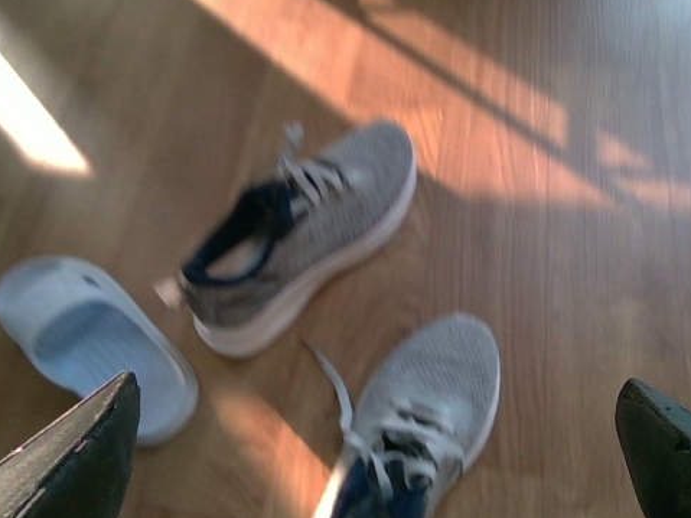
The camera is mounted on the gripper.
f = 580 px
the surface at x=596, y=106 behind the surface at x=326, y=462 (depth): 109 mm
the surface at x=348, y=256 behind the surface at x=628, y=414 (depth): 402 mm
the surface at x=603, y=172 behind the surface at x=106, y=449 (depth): 459 mm
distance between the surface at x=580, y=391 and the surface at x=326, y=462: 214 mm
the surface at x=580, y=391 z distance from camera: 470 mm
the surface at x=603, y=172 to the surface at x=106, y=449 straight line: 547 mm
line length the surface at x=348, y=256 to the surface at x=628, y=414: 405 mm
